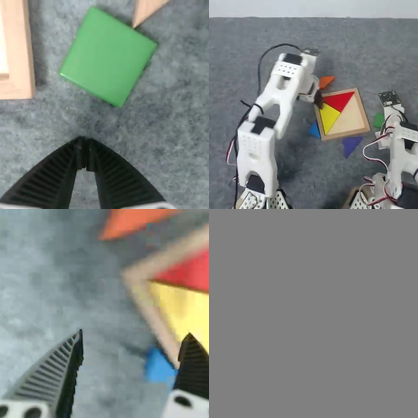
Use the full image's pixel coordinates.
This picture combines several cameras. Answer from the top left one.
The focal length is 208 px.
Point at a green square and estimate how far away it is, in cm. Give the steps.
Position in the image: (108, 55)
Endpoints: (87, 90), (125, 24)
Size in pixels = sqrt((125 - 87)^2 + (90 - 24)^2) = 76 px
Actual size ≈ 3.4 cm
Distance from the camera = focal length * actual size / size in pixels = 208 * 3.4 / 76 = 9.3 cm
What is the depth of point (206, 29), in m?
0.103
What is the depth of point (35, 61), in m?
0.104
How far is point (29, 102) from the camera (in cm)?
11.0
